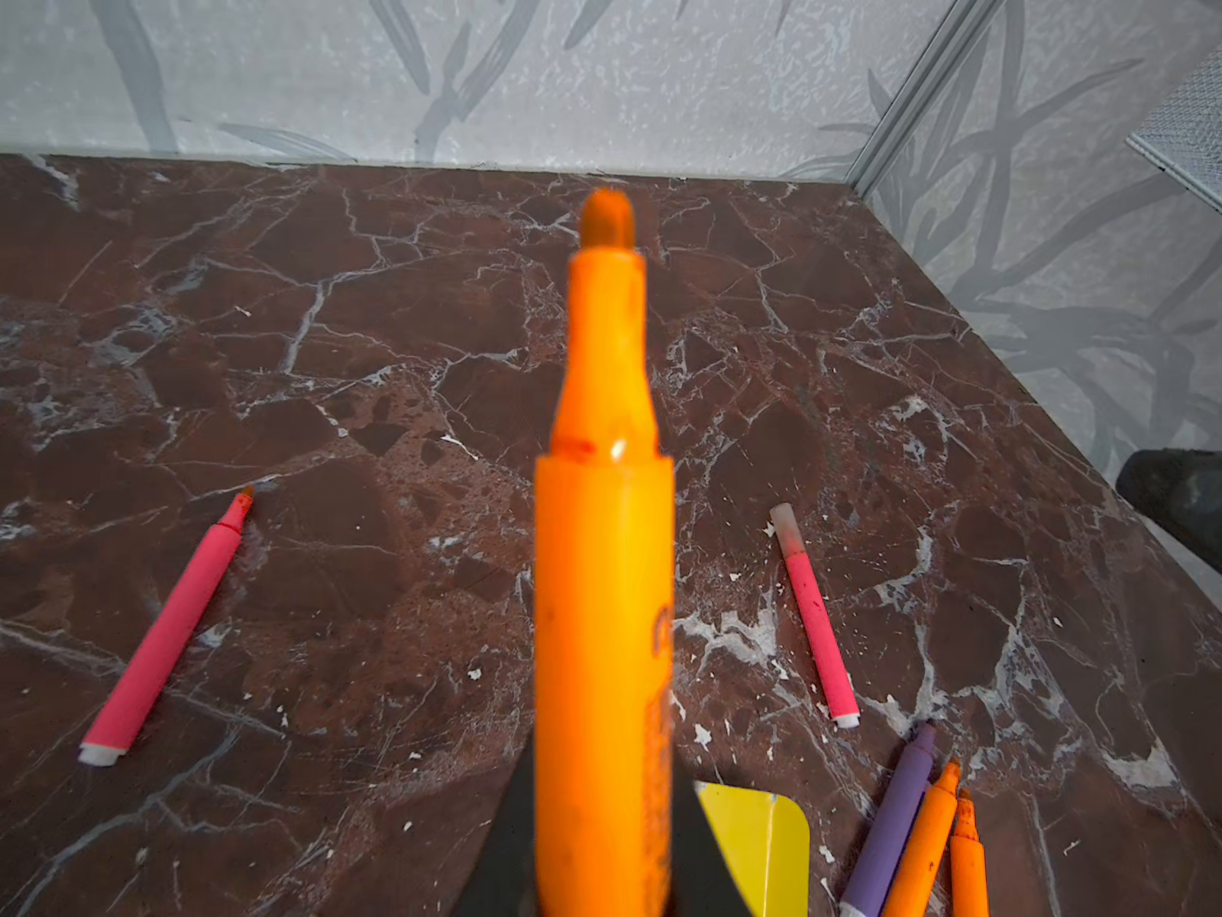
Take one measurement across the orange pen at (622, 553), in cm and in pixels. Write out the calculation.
Real span ≈ 1.4 cm
Edges: (535, 553), (673, 553)
Apparent span = 673 - 535 = 138 px
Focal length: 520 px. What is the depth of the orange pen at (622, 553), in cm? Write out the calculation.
Distance from the camera = focal length × real span / apparent span = 520 × 1.4 / 138 = 5.3 cm
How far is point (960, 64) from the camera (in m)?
0.628
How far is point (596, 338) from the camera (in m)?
0.052
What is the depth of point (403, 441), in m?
0.326
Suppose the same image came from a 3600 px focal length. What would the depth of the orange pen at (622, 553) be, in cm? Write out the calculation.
Distance from the camera = focal length × real span / apparent span = 3600 × 1.4 / 138 = 36.5 cm
